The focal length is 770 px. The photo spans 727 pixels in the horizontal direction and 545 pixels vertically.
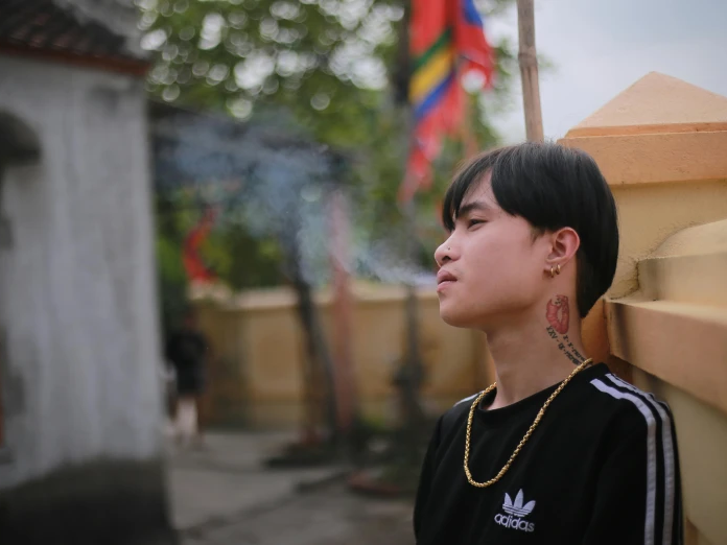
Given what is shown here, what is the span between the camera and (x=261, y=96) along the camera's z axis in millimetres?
9372

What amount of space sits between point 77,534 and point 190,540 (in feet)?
3.32

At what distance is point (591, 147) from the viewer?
162 centimetres

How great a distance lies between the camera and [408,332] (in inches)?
329

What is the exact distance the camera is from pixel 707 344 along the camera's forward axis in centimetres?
117

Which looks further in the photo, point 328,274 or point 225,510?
point 328,274

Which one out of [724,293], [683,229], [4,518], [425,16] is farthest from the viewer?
[425,16]

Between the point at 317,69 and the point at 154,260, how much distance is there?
4.31 m

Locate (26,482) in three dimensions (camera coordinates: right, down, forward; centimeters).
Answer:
(-228, 142, 514)

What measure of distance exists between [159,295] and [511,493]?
11574mm

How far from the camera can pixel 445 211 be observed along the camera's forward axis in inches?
61.4

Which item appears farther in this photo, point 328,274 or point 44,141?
point 328,274

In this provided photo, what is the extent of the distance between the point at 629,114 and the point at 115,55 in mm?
4709

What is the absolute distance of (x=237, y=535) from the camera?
6.25 meters

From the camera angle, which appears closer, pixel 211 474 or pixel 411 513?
pixel 411 513

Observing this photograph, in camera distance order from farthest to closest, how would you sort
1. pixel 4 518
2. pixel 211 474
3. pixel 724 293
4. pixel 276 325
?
pixel 276 325 > pixel 211 474 > pixel 4 518 > pixel 724 293

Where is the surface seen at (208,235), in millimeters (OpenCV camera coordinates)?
(-2255, -539, 11099)

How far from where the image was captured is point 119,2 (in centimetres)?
569

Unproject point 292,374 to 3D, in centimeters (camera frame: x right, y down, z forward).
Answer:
(-117, 168, 1263)

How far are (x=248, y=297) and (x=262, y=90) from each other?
5135 millimetres

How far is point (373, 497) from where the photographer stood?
24.2 feet

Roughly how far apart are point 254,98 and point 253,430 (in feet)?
17.6

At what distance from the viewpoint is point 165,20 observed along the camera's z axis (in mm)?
9400
